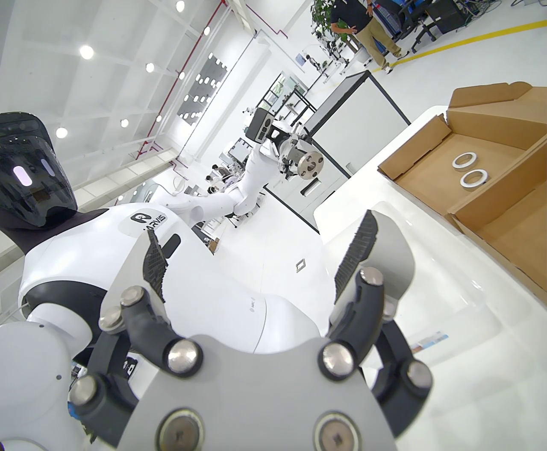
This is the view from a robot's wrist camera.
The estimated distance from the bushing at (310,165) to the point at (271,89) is 5949 millimetres.
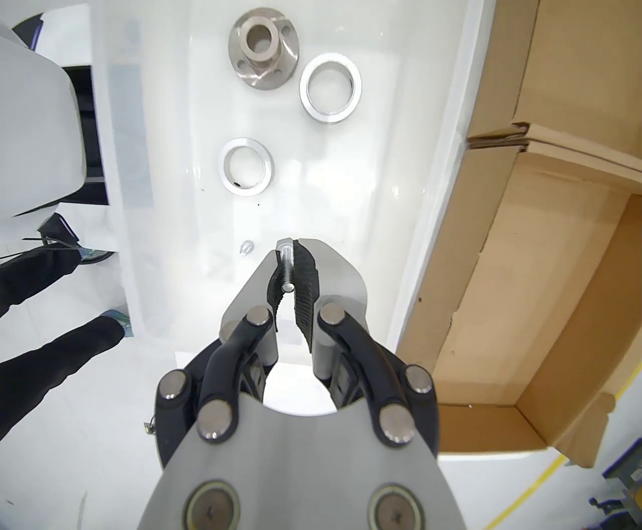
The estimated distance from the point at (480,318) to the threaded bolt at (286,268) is 263 millimetres.
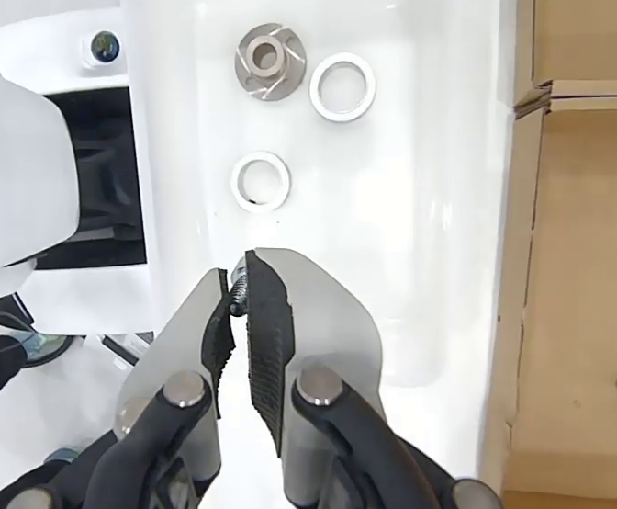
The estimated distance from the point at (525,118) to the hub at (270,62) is 185 millimetres.
